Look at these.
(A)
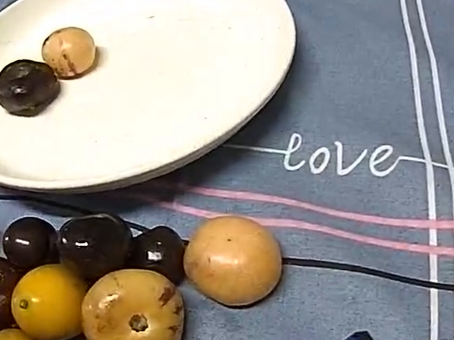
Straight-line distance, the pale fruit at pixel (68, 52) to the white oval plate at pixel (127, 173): 13.8 cm.
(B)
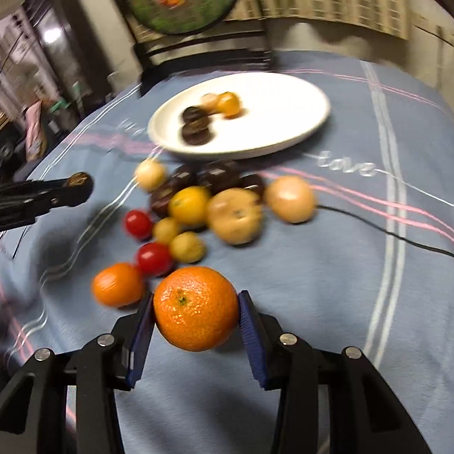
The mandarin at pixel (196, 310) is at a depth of 9.8 cm.
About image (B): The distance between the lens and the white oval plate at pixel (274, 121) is 26.3 cm.
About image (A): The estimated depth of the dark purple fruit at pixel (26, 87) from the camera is 33.9 cm.
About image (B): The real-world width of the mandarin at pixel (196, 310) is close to 4.2 cm.
